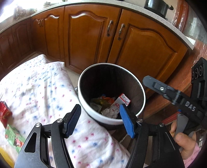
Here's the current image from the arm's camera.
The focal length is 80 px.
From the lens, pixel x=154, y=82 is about 9.9 centimetres away.
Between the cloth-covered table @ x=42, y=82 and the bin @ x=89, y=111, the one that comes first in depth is the bin.
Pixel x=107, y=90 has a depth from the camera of 34.7 centimetres.
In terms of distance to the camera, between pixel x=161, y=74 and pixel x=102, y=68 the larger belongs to pixel x=161, y=74.
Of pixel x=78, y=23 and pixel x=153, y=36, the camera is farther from pixel x=78, y=23.
